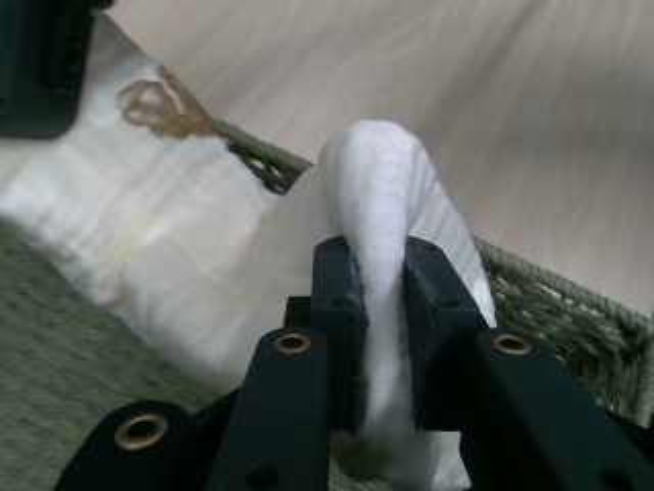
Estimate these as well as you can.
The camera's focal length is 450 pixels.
- d(the point at (348, 97), the point at (577, 68)) (centimetres): 21
- the point at (636, 205) distance from lens (centimetres): 33
- Distance (the point at (68, 25), the point at (475, 352)) (centimetres): 12
